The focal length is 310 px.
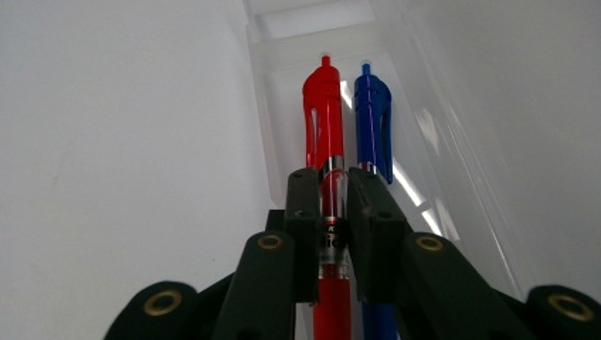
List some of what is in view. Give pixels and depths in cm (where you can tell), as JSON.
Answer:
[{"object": "clear plastic box", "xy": [279, 33]}, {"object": "blue pen", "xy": [372, 118], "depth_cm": 11.3}, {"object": "red pen", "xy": [325, 106], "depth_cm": 10.9}]

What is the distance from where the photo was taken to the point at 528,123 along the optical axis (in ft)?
0.448

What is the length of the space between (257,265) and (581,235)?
0.130m

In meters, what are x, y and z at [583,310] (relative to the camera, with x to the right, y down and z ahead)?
(0.047, 0.023, 0.051)

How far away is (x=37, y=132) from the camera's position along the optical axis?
15.3 centimetres

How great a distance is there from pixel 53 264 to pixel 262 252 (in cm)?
11.7

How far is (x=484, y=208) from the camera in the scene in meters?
0.124

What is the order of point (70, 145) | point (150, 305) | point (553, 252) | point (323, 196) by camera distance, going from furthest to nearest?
point (70, 145)
point (553, 252)
point (323, 196)
point (150, 305)

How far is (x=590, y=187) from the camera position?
124 millimetres

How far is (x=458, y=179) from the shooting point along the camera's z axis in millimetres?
129

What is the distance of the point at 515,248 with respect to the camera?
0.117 meters

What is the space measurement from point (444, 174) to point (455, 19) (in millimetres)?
91

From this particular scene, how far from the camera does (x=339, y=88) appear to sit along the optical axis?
118mm

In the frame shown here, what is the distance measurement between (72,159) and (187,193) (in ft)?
0.203

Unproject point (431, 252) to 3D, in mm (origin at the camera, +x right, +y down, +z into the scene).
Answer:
(27, 17, 63)

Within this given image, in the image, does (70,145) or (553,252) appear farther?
(70,145)

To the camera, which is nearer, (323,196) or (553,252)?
(323,196)

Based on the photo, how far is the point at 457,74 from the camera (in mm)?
149
